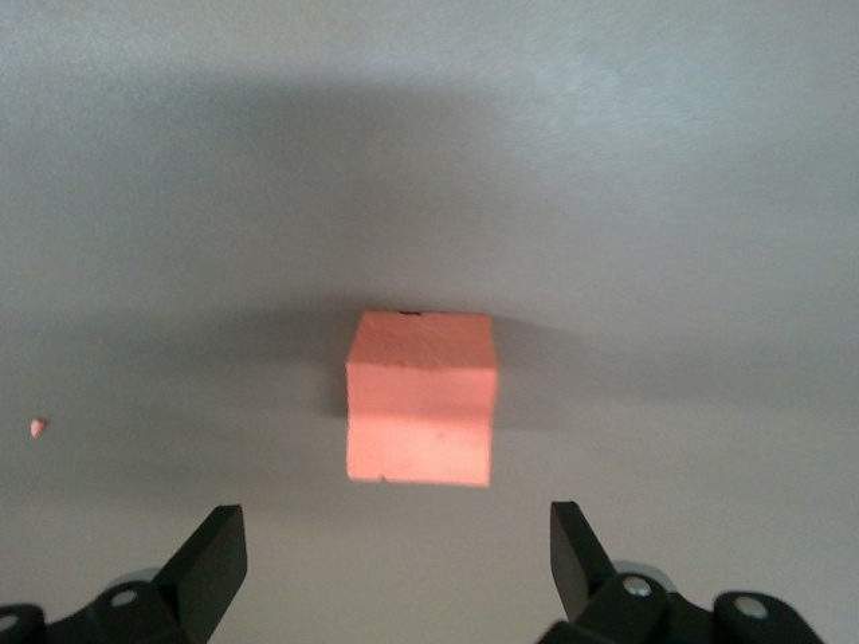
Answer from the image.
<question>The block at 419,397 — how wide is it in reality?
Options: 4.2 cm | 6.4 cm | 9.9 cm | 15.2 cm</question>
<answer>6.4 cm</answer>
